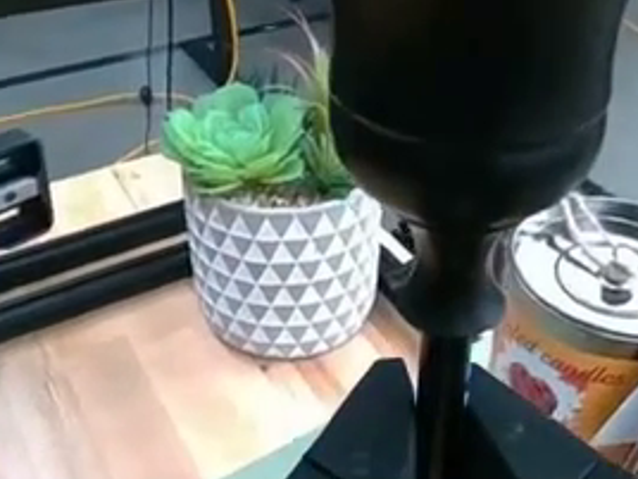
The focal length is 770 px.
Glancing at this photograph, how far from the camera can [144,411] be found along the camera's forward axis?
51.3 centimetres

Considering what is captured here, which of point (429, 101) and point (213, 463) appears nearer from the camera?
point (429, 101)

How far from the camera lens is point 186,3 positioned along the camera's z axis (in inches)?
132.43

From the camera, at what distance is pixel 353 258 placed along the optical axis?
1.668 ft

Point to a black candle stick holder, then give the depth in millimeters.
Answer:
[482,46], 69 millimeters

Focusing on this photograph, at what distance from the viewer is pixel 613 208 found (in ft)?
0.937

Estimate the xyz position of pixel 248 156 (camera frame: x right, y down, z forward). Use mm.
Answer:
(-43, -52, 490)

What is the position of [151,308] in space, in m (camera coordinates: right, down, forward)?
(-0.126, 0.053, 0.596)

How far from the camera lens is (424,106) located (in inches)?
2.89

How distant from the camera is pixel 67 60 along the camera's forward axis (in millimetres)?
3023

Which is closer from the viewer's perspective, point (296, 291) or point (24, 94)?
point (296, 291)

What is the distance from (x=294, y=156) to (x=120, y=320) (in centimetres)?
19.8

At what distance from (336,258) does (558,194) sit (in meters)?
0.419

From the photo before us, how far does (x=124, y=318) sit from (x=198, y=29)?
272.2 centimetres

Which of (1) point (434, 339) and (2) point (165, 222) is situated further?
(2) point (165, 222)

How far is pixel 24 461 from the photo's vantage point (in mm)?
483

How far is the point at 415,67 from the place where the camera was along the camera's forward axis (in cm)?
7.2
